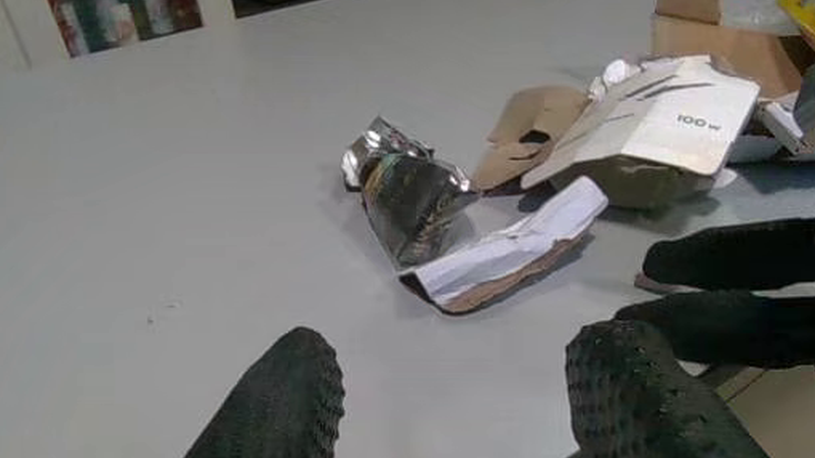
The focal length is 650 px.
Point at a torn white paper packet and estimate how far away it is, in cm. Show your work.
Pixel: (474, 274)
Opposite edges: (429, 298), (606, 201)
Size in pixels = √((606 - 429)² + (298 - 201)²) = 202 px
Real size ≈ 9.4 cm
Depth = focal length · real size / size in pixels = 650 · 9.4 / 202 = 30.2 cm
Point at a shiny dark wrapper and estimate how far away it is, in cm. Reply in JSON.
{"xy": [413, 196], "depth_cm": 31.5}
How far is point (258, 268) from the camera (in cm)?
32.9
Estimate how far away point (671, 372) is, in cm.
7.8
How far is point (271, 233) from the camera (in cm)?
35.6
